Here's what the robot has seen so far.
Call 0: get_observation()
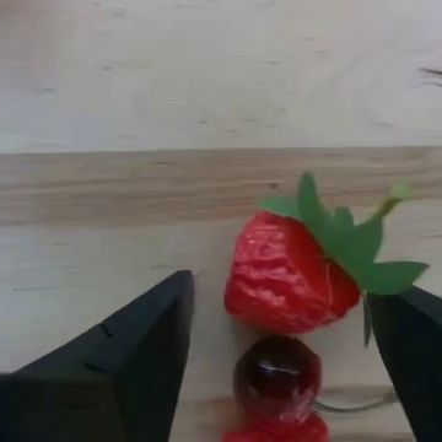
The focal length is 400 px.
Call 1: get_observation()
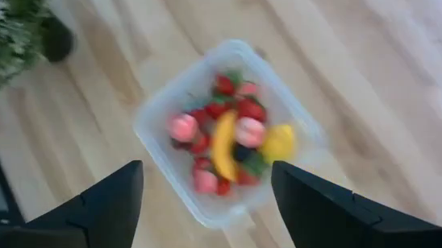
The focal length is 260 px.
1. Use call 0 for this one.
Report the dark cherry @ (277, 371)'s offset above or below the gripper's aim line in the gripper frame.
down by 1.6 cm
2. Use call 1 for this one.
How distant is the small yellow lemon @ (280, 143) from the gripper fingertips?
24.1 cm
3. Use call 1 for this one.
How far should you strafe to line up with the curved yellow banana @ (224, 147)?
right by 3.3 cm
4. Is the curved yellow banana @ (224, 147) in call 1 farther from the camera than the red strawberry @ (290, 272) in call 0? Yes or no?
yes
